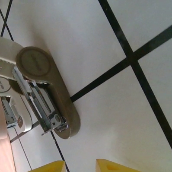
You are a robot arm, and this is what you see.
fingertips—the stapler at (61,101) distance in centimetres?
4

